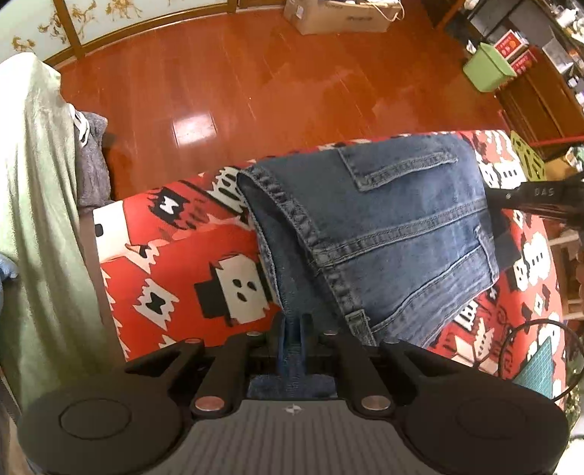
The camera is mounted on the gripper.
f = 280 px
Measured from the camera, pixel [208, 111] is 82 centimeters away.
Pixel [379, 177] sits 22 centimeters from the camera.
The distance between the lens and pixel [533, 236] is 31 centimeters.
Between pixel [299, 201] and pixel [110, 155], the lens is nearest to pixel [299, 201].
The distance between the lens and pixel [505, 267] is 24 centimeters.
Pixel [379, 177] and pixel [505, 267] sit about 18 centimeters from each other.
